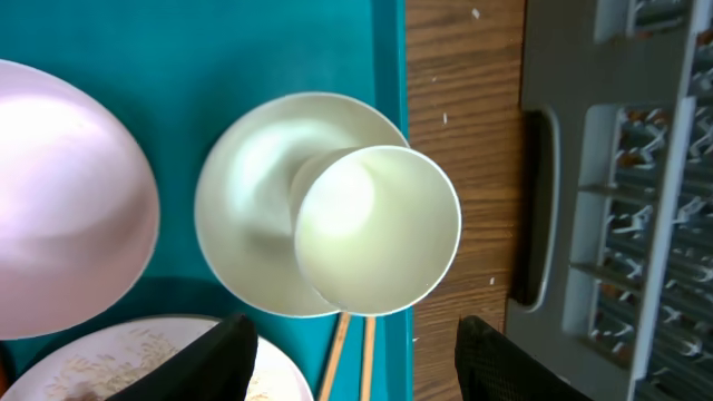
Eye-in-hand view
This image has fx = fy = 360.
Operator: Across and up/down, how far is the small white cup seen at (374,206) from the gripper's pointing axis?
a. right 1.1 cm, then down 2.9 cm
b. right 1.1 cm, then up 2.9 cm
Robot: a
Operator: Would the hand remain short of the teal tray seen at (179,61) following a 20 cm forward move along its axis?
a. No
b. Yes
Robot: a
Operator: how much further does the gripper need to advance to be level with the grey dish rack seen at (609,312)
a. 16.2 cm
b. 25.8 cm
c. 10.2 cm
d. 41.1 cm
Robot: c
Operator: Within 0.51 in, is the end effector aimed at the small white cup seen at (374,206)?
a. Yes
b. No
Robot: b
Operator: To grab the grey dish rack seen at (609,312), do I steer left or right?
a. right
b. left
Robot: a
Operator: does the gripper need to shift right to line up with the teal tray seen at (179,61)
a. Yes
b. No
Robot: b
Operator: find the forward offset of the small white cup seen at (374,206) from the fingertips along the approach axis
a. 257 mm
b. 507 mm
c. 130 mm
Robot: c
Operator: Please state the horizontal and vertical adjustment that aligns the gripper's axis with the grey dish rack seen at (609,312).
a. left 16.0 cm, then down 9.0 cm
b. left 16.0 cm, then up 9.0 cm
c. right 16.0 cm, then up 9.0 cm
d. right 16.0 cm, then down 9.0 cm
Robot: d
